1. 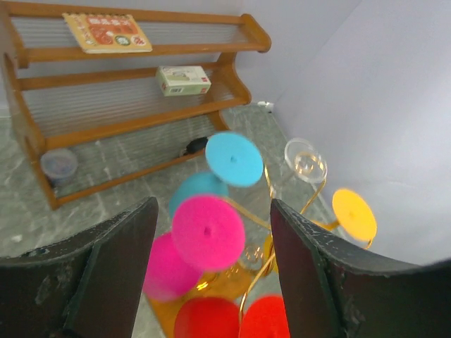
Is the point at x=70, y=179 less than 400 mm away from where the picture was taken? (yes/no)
no

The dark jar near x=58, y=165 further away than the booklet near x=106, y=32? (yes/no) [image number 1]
yes

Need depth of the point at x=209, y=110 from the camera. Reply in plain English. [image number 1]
Its depth is about 631 mm.

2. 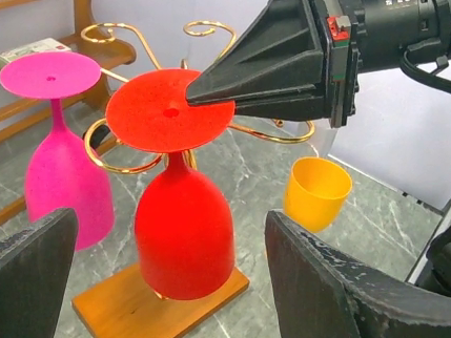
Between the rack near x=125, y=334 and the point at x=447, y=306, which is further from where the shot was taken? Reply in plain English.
I think the rack near x=125, y=334.

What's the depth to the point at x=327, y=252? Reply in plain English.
Around 108 mm.

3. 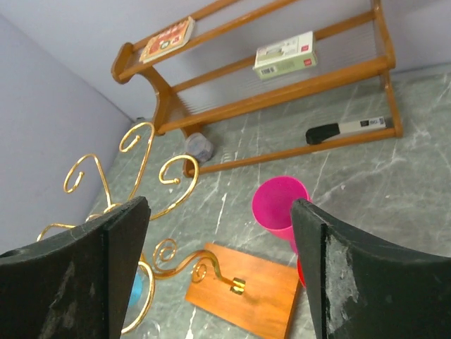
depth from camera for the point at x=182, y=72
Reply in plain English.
It's about 750 mm away.

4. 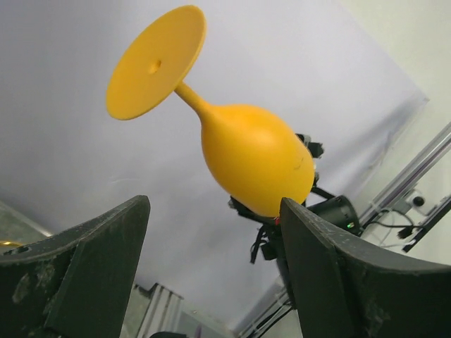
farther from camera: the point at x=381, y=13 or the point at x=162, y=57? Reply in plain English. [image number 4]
The point at x=381, y=13, it's more distant.

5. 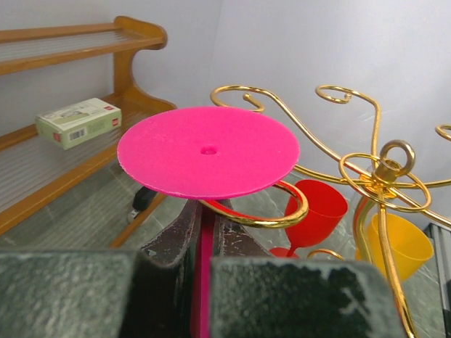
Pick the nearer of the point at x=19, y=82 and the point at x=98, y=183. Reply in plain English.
Looks like the point at x=19, y=82.

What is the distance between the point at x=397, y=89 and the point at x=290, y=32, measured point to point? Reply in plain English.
roughly 284 mm

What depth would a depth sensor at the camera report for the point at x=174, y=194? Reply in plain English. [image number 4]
The depth is 711 mm.

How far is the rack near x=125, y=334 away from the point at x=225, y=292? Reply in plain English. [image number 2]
About 144 mm apart.

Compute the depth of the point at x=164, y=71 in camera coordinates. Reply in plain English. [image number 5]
696 mm from the camera.

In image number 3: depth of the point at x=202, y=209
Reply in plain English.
The point at x=202, y=209 sits about 662 mm away.

